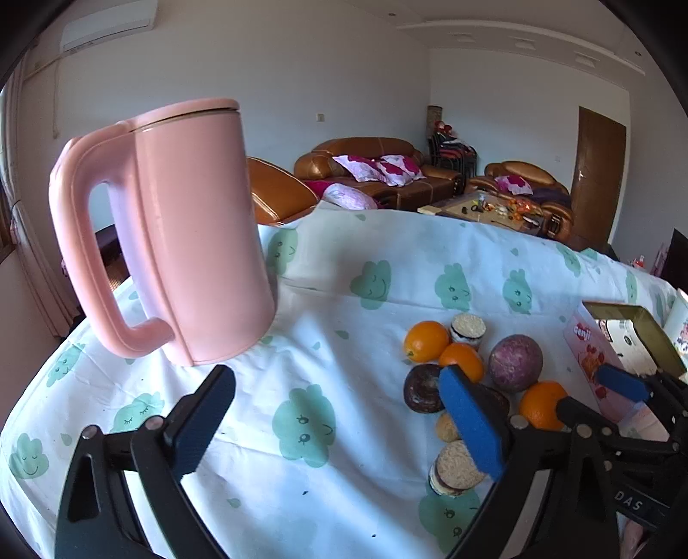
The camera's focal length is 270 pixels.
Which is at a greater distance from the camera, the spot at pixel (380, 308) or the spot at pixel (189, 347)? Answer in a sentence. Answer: The spot at pixel (380, 308) is the more distant one.
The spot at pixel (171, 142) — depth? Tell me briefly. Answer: Roughly 124 mm.
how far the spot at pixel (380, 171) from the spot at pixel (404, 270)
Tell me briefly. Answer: approx 2359 mm
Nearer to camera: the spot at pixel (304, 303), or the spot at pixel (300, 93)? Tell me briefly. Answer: The spot at pixel (304, 303), it seems.
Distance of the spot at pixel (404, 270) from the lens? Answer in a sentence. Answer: It's roughly 294 mm from the lens.
